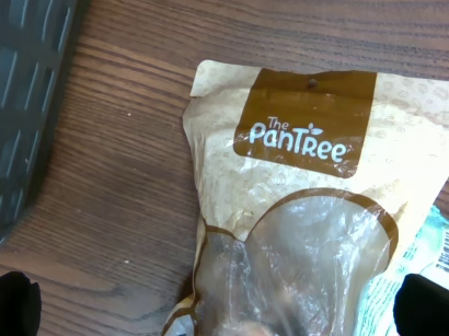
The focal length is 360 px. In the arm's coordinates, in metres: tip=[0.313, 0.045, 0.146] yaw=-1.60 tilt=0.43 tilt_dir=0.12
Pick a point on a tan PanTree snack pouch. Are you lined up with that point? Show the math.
Tan PanTree snack pouch: at (326, 147)
Going straight down, the gripper lands at: (215, 221)
Error right in the image ≈ 0.060 m
Error up in the image ≈ 0.043 m
Image right, in the arm's axes = (cos(yaw), sin(yaw)) = (cos(-1.60), sin(-1.60)) = (-0.029, -1.000)
Image up, in the arm's axes = (-sin(yaw), cos(yaw)) = (1.000, -0.029)
Move = error right * image right + error up * image up = 0.060 * (-0.029, -1.000) + 0.043 * (1.000, -0.029) = (0.041, -0.061) m
Goal = tip + move = (0.313, 0.045) + (0.041, -0.061) = (0.354, -0.016) m
Length of the move = sqrt(0.041^2 + (-0.061)^2) = 0.073 m
Lined up (within 0.02 m)? 0.073 >= 0.02, so no
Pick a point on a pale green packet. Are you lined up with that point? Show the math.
Pale green packet: at (442, 255)
Going straight down, the gripper lands at: (215, 221)
Error right in the image ≈ 0.138 m
Error up in the image ≈ -0.021 m
Image right, in the arm's axes = (cos(yaw), sin(yaw)) = (cos(-1.60), sin(-1.60)) = (-0.029, -1.000)
Image up, in the arm's axes = (-sin(yaw), cos(yaw)) = (1.000, -0.029)
Move = error right * image right + error up * image up = 0.138 * (-0.029, -1.000) + (-0.021) * (1.000, -0.029) = (-0.025, -0.137) m
Goal = tip + move = (0.313, 0.045) + (-0.025, -0.137) = (0.288, -0.092) m
Length of the move = sqrt((-0.025)^2 + (-0.137)^2) = 0.139 m
Lined up (within 0.02 m)? 0.139 >= 0.02, so no
